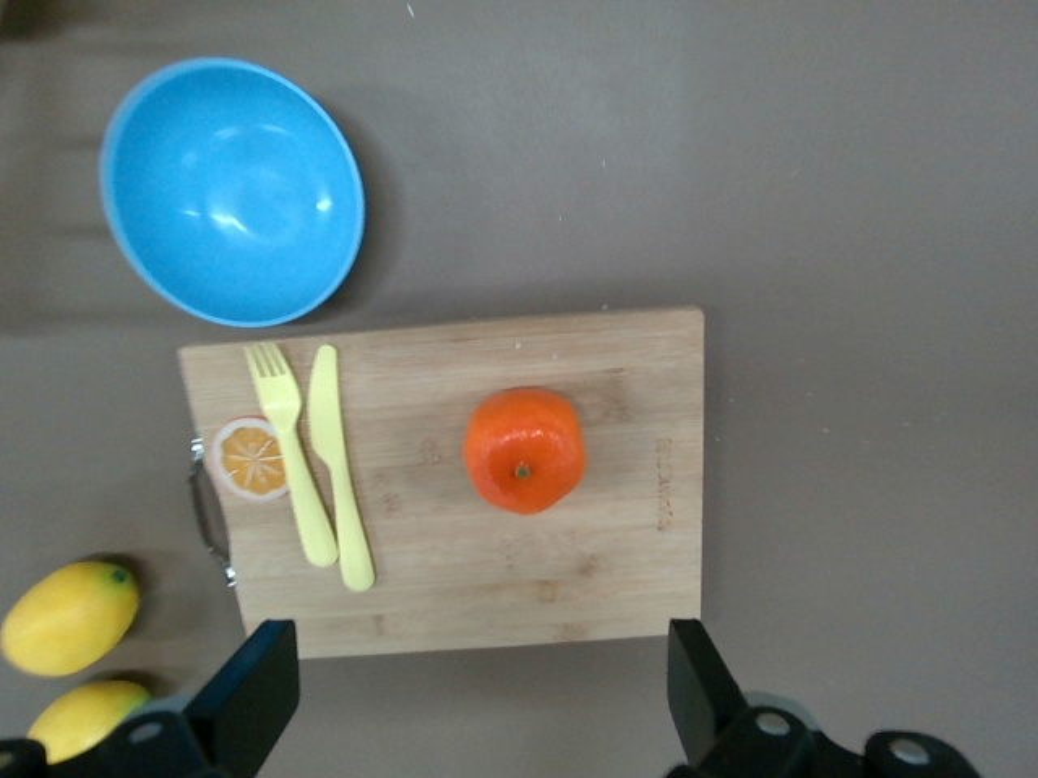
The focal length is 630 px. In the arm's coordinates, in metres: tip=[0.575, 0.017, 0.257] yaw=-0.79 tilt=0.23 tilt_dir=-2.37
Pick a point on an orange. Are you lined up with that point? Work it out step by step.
Orange: at (524, 441)
Spot straight below the gripper: (507, 372)
Gap right in the picture ≈ 0.011 m
Gap up in the picture ≈ -0.025 m
Picture right, in the arm's axes = (cos(yaw), sin(yaw)) = (cos(-0.79), sin(-0.79)) = (0.704, -0.710)
Picture up, in the arm's axes = (-sin(yaw), cos(yaw)) = (0.710, 0.704)
Move = gap right * picture right + gap up * picture up = 0.011 * (0.704, -0.710) + (-0.025) * (0.710, 0.704) = (-0.010, -0.025) m
Target = tip + move = (0.575, 0.017) + (-0.010, -0.025) = (0.565, -0.008) m
Length of the move = sqrt((-0.010)^2 + (-0.025)^2) = 0.027 m
Lined up (within 0.02 m)? 0.027 >= 0.02, so no
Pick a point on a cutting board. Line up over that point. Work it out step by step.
Cutting board: at (604, 566)
Spot straight below the gripper: (507, 372)
Gap right in the picture ≈ 0.064 m
Gap up in the picture ≈ -0.141 m
Picture right, in the arm's axes = (cos(yaw), sin(yaw)) = (cos(-0.79), sin(-0.79)) = (0.704, -0.710)
Picture up, in the arm's axes = (-sin(yaw), cos(yaw)) = (0.710, 0.704)
Move = gap right * picture right + gap up * picture up = 0.064 * (0.704, -0.710) + (-0.141) * (0.710, 0.704) = (-0.055, -0.145) m
Target = tip + move = (0.575, 0.017) + (-0.055, -0.145) = (0.520, -0.128) m
Length of the move = sqrt((-0.055)^2 + (-0.145)^2) = 0.155 m
Lined up before the move (within 0.02 m)? 0.155 >= 0.02, so no
